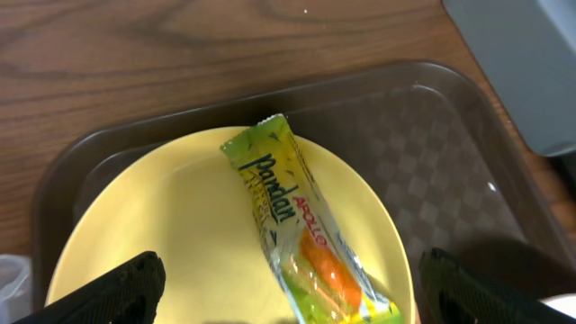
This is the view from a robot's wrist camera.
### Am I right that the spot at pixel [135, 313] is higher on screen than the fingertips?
no

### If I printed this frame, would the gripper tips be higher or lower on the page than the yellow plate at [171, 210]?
lower

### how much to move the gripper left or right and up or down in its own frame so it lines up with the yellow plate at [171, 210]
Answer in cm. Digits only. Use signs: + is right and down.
-7.1, 3.1

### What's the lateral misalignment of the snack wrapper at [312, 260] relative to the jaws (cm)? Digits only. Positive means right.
1.3

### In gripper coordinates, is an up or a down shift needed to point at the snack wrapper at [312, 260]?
down

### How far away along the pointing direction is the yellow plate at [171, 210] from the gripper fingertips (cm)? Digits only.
7.5

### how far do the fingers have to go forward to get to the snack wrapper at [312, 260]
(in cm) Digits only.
5.2

